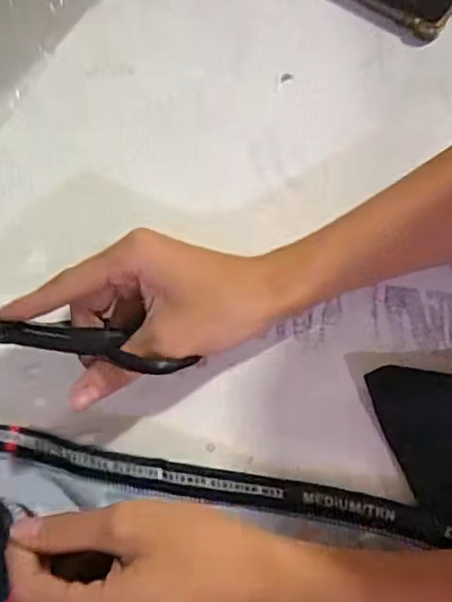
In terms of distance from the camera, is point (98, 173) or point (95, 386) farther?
point (98, 173)

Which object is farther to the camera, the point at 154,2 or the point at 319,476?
the point at 154,2

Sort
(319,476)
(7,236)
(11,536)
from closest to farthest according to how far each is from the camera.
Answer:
(11,536) < (319,476) < (7,236)

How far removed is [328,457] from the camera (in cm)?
34.4

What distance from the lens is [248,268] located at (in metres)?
0.318

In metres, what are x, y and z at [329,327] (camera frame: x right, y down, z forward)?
(0.063, 0.016, 0.363)

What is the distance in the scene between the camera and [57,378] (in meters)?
0.356

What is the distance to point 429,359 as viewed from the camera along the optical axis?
36.0 centimetres

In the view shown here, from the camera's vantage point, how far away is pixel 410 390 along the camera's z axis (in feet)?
1.120

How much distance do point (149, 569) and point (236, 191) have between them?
0.230m

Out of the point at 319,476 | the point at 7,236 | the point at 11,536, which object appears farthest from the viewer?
the point at 7,236

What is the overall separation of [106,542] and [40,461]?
0.081 m

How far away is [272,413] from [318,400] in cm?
2.8

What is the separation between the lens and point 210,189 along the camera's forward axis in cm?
39.0

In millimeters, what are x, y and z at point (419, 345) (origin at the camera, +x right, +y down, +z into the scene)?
(118, 27, 361)

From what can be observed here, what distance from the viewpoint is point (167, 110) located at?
1.332 ft

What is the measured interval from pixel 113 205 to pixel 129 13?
0.144m

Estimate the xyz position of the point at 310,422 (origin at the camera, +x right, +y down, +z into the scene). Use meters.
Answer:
(0.050, 0.071, 0.351)

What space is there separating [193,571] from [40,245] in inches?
8.73

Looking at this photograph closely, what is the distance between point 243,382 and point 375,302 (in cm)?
9.5

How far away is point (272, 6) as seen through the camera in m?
0.418

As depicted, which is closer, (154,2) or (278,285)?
(278,285)

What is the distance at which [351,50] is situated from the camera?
0.405 m
